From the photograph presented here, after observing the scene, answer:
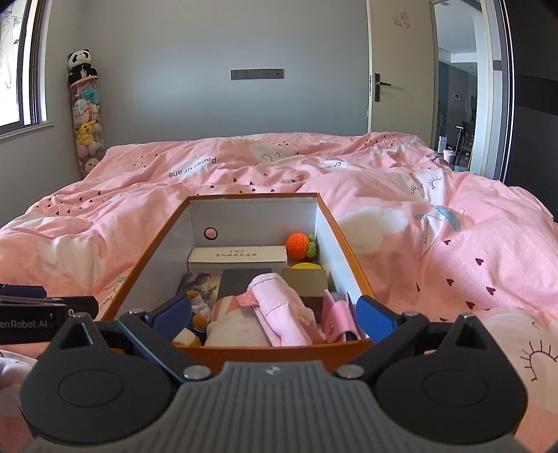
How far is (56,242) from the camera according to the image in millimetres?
333

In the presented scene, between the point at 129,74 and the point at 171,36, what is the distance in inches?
18.36

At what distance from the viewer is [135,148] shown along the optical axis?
111.3 cm

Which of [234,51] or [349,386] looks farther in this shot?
[234,51]

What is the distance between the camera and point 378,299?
0.33m

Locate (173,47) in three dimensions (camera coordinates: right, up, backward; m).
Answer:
(-0.808, 1.502, -1.588)

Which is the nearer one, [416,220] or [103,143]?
[416,220]

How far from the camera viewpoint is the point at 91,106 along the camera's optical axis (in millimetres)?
1544

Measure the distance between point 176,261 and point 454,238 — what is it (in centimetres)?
40.6

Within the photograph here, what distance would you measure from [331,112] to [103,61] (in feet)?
6.67

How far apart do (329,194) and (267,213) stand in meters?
0.16

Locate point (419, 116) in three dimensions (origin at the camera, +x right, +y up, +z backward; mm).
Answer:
(1329, 1082, -1968)

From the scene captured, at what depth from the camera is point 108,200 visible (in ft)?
2.04

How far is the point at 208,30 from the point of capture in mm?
1569

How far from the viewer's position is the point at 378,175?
24.44 inches

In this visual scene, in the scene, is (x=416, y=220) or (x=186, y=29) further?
(x=186, y=29)

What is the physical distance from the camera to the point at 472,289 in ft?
0.88

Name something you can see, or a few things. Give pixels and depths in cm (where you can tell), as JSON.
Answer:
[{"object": "plush toy", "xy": [200, 308], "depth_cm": 27.6}, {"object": "orange cardboard box", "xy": [347, 253], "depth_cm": 25.9}, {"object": "open door", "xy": [382, 80], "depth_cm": 178.5}, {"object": "white glasses case", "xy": [237, 258]}, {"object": "orange crocheted ball", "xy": [297, 246], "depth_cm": 41.1}, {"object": "pink folded umbrella", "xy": [279, 310], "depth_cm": 21.9}]
